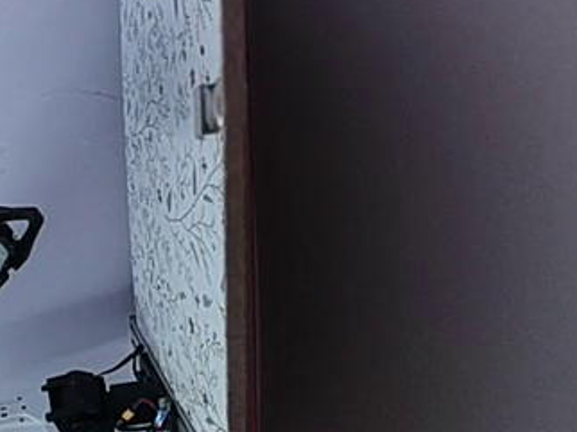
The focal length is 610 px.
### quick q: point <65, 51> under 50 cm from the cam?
Nope

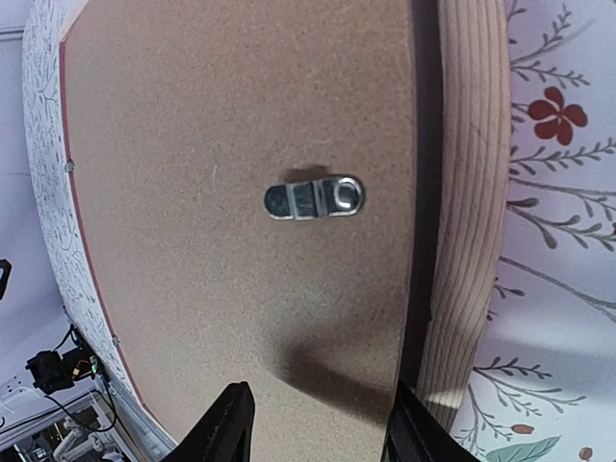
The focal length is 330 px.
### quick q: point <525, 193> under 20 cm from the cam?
Yep

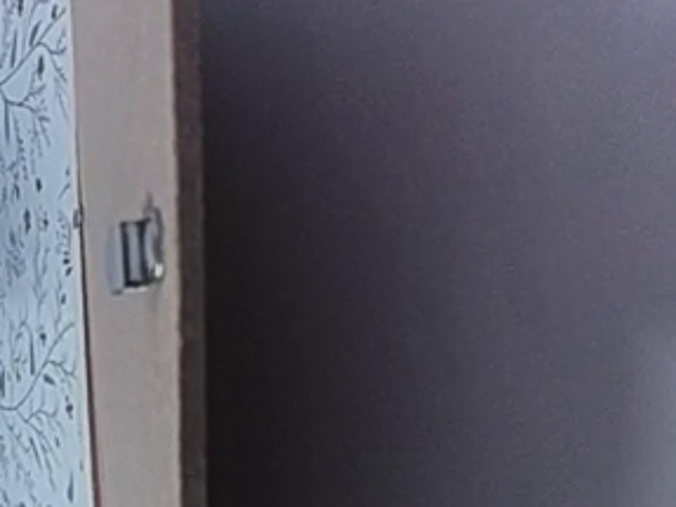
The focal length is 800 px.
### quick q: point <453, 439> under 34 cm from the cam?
Yep

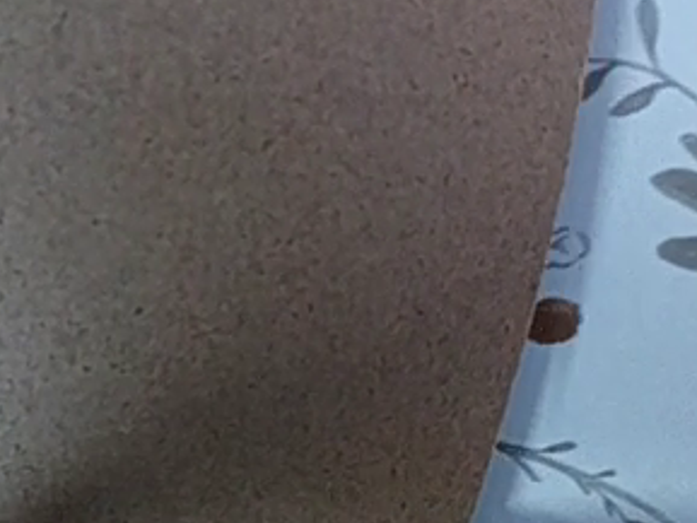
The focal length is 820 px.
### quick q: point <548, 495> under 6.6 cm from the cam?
Nope

